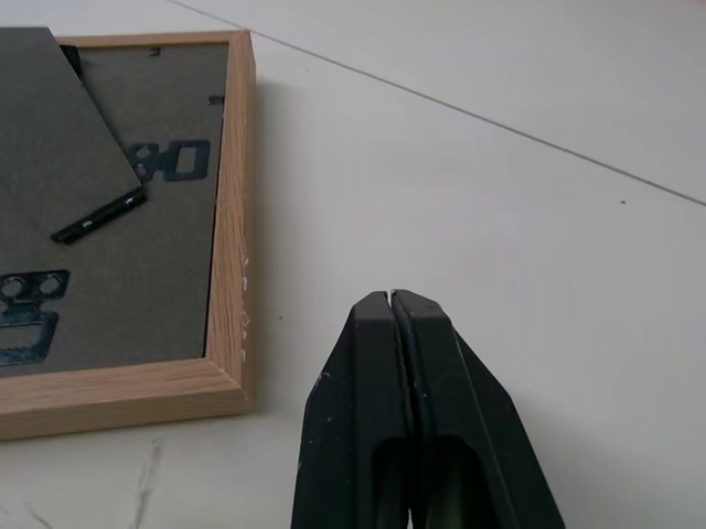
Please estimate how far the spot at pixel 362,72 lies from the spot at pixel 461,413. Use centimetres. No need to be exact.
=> Approx. 21 centimetres.
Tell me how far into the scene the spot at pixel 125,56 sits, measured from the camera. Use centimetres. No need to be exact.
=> Approx. 19 centimetres.
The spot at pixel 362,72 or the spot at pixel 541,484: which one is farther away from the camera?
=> The spot at pixel 362,72.
